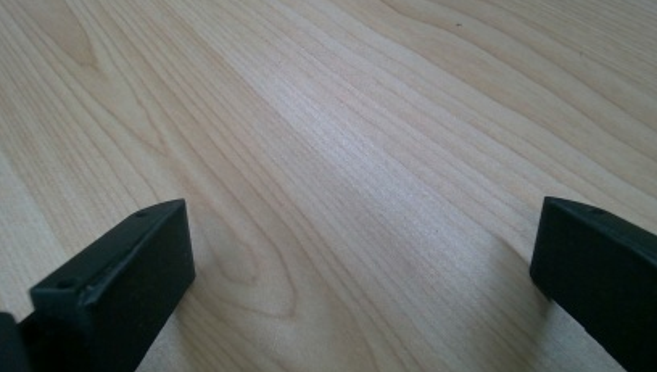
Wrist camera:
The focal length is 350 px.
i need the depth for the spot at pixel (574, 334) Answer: 0.06 m
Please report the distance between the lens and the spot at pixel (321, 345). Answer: 0.06 m
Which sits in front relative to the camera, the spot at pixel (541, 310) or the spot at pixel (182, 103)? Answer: the spot at pixel (541, 310)
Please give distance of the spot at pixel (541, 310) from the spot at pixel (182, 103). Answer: 0.09 m
